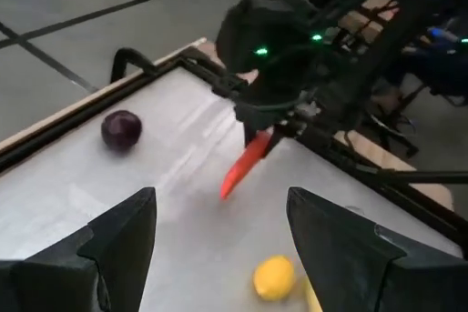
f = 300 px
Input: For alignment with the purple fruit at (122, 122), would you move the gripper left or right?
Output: Left, judging by the image.
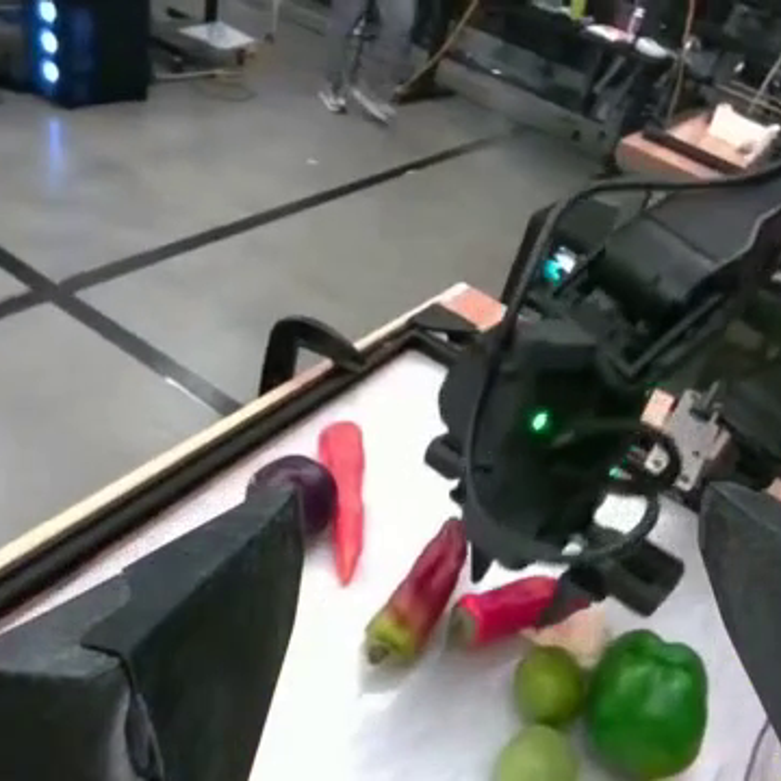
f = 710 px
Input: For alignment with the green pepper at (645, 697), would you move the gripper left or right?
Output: Right, judging by the image.
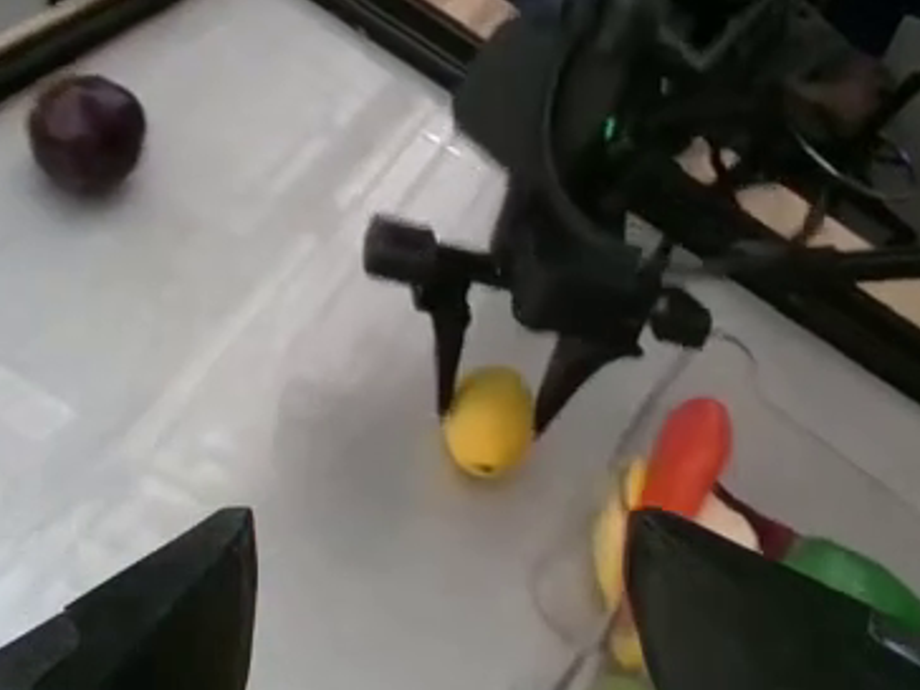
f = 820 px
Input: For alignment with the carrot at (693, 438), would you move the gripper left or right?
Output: Right, judging by the image.
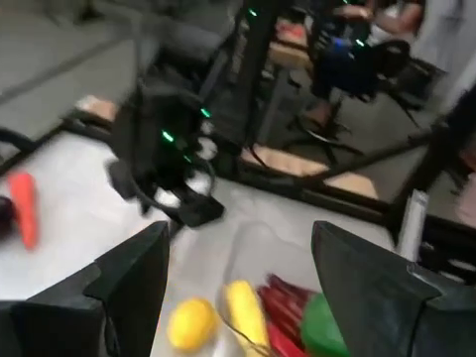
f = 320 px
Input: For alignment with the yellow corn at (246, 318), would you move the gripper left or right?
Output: Right, judging by the image.
